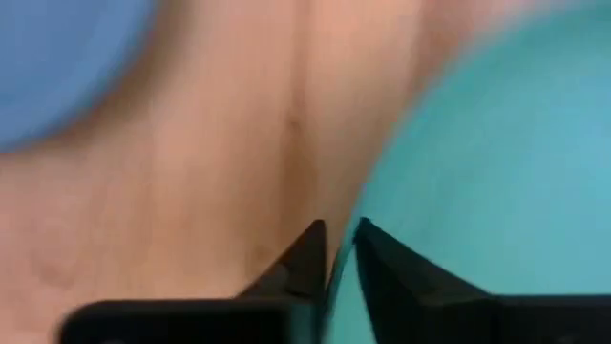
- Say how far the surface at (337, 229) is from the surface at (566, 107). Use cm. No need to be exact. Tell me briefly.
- Around 10 centimeters.
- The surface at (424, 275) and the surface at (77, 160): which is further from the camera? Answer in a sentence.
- The surface at (77, 160) is farther.
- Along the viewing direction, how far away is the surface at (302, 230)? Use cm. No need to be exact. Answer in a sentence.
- That's 12 centimeters.
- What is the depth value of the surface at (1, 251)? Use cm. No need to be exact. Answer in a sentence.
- I'd say 10 centimeters.
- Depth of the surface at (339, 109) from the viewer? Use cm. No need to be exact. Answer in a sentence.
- It's roughly 12 centimeters from the lens.
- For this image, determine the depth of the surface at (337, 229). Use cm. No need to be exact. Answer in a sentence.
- It's roughly 12 centimeters from the lens.
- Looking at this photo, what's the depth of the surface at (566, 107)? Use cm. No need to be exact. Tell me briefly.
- Around 12 centimeters.
